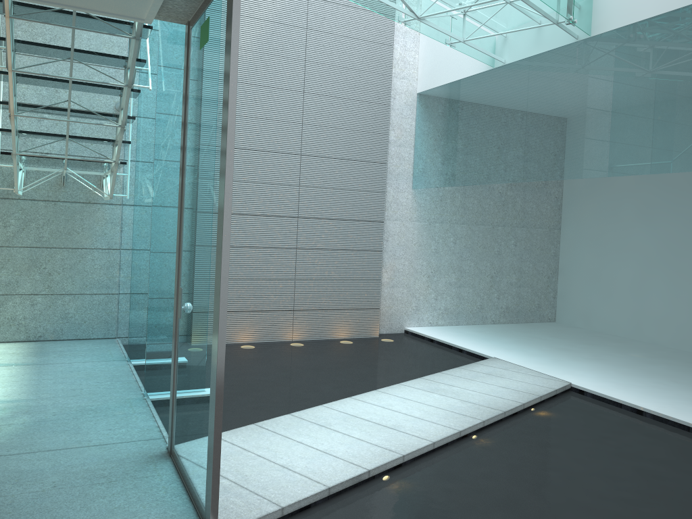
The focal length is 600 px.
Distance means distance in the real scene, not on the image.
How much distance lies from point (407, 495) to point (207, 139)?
5.79 feet

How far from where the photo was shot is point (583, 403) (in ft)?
14.0

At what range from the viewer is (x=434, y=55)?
643 centimetres

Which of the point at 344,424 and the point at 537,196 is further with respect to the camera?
the point at 537,196

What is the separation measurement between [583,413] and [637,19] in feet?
9.01

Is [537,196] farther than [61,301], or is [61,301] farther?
[537,196]

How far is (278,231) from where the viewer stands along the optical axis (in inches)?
231

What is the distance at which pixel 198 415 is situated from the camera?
236cm

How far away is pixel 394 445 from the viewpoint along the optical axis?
311cm

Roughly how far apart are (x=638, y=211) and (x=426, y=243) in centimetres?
241

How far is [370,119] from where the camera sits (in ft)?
20.6

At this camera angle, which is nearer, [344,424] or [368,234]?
[344,424]

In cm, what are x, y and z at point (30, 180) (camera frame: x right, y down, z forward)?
(-267, -49, 508)

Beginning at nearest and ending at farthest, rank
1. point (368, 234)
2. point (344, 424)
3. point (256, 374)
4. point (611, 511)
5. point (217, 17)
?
point (217, 17) < point (611, 511) < point (344, 424) < point (256, 374) < point (368, 234)

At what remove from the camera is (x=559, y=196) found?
7.73 metres

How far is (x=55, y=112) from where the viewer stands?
4.01 meters

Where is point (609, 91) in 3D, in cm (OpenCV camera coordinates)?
(193, -108, 439)

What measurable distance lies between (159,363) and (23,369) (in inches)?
63.3

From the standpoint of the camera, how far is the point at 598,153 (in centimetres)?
445

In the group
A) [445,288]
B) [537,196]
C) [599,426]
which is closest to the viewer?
[599,426]

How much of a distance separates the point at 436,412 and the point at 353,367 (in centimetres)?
139

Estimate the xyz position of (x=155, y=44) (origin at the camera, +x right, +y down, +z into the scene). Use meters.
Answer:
(-1.21, -1.23, 3.80)

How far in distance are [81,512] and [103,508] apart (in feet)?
0.26
